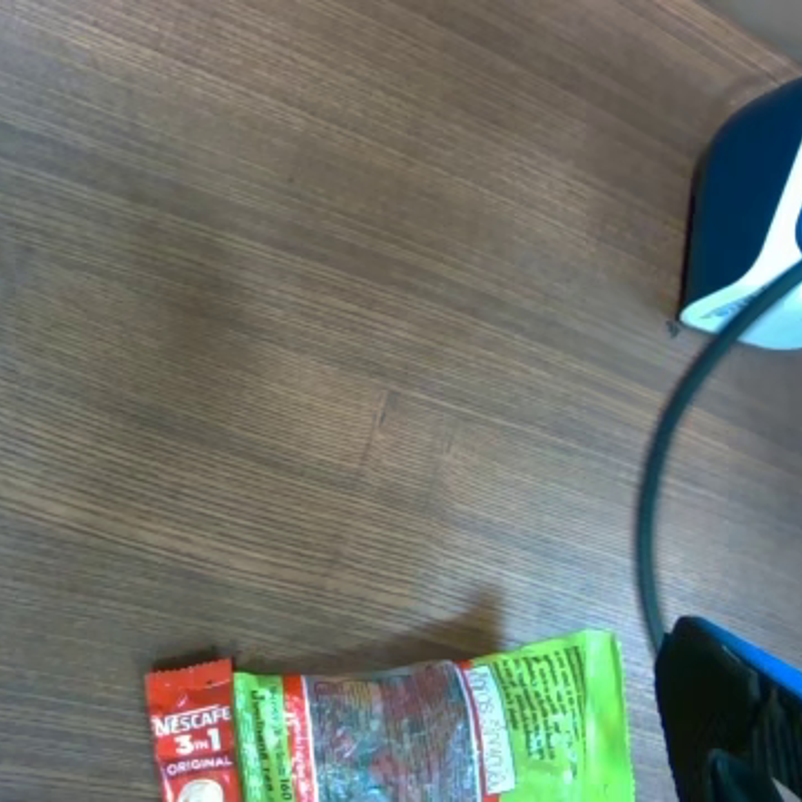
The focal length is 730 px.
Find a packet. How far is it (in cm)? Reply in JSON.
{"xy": [495, 727], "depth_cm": 28.6}
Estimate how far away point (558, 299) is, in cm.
36.5
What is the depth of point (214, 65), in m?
0.323
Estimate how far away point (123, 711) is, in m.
0.283
